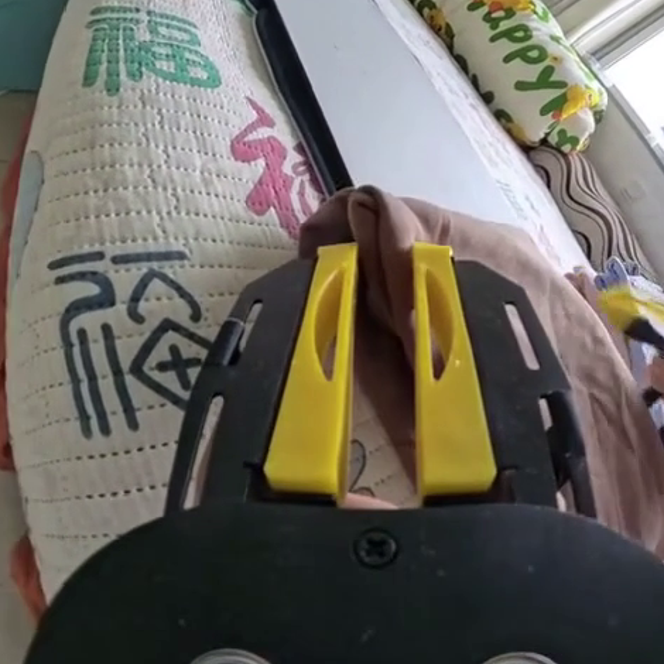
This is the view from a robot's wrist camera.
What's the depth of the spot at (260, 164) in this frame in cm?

About 25.5 cm from the camera.

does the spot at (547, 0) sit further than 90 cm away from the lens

Yes

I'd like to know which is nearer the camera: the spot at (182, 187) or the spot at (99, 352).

I'd say the spot at (99, 352).

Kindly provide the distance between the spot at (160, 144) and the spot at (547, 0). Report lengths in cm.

Best guess: 282.0 cm.

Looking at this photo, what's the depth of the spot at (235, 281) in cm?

Roughly 20.6 cm from the viewpoint.

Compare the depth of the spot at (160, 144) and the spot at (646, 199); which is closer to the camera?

The spot at (160, 144), I think.

